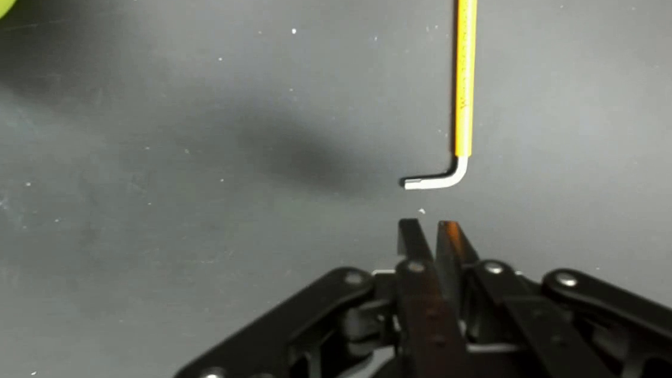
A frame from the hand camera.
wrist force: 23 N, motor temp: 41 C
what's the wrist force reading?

The wrist force reads 23 N.

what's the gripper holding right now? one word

Nothing

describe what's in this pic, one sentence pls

A black gripper is above a grey surface with a yellow-sleeved hex key on it, and a bit of something green shows in the top left corner.

For this image, is the camera closer to the spot at pixel (x=383, y=308) or not, when compared with the spot at pixel (x=343, y=11)?

Yes

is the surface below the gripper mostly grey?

Yes, the surface is mostly grey.

What is the depth value of the stick at (x=465, y=71)? Tell me briefly.

That's 21.6 cm.

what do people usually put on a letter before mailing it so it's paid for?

A postage stamp

